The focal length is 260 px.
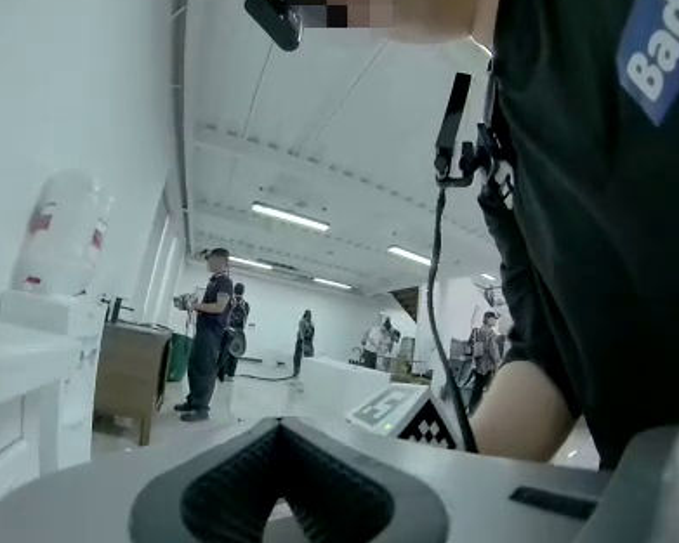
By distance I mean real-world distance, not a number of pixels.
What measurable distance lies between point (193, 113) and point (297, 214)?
2.294 m

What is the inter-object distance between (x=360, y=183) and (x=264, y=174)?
1.344m

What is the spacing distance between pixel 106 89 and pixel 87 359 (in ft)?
4.716

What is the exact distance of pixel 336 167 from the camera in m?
3.472

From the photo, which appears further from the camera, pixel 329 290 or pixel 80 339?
pixel 329 290

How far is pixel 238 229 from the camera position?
4.388 meters

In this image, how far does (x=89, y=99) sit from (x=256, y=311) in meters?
3.841

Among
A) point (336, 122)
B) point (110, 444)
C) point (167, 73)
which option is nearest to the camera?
point (110, 444)

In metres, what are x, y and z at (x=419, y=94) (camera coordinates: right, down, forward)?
(0.809, -1.653, 2.283)

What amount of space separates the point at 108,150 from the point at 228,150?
5.994 ft

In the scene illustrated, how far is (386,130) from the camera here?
2.796 meters

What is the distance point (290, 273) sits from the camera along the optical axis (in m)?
4.710

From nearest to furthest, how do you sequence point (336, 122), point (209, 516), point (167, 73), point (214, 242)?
point (209, 516) < point (167, 73) < point (336, 122) < point (214, 242)

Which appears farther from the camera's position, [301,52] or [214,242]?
[214,242]

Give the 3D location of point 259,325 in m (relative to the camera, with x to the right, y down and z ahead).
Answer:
(-1.333, 0.916, 4.227)

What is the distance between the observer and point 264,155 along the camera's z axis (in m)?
3.019

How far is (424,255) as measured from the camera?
196.89 inches

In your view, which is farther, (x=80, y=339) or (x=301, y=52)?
(x=301, y=52)

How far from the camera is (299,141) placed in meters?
2.965

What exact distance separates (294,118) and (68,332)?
2.807 meters

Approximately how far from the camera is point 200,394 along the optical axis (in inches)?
80.13

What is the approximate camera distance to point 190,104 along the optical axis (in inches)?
84.49

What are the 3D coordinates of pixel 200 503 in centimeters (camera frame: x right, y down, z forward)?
(-3.5, 6.4, 4.9)
